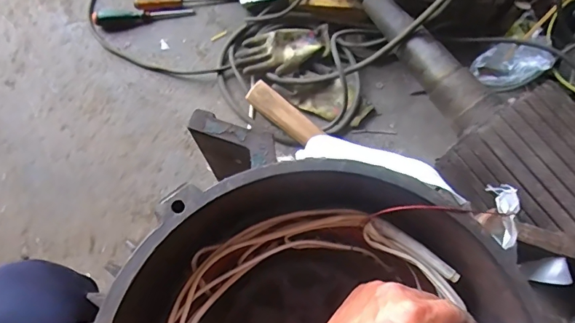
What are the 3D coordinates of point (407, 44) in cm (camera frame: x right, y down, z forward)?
(21.6, -21.1, 78.7)

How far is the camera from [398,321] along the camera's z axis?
0.328 metres

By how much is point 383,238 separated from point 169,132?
0.575m

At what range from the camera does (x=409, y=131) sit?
88.5cm

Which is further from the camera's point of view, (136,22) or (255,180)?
(136,22)

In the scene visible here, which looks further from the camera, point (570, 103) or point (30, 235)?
point (30, 235)

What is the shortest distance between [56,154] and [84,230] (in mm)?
166

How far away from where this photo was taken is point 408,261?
0.408m

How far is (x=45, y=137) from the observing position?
0.851m

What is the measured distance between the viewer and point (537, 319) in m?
0.330

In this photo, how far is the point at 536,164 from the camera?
2.053 ft

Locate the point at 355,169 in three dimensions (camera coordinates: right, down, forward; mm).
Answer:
(57, 6, 364)

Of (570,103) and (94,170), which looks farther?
(94,170)

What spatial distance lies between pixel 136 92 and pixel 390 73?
532mm

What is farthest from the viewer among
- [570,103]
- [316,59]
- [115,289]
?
[316,59]

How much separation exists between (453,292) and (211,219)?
22.8 centimetres

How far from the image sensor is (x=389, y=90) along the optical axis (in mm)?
921

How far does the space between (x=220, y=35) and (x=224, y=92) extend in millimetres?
136

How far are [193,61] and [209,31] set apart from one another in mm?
78

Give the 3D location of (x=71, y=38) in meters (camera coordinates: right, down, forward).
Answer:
(-0.458, -0.260, 0.925)

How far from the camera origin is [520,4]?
859 millimetres

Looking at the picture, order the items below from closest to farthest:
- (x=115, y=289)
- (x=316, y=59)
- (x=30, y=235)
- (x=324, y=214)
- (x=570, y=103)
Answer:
(x=115, y=289), (x=324, y=214), (x=570, y=103), (x=30, y=235), (x=316, y=59)

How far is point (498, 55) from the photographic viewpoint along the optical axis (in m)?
0.878
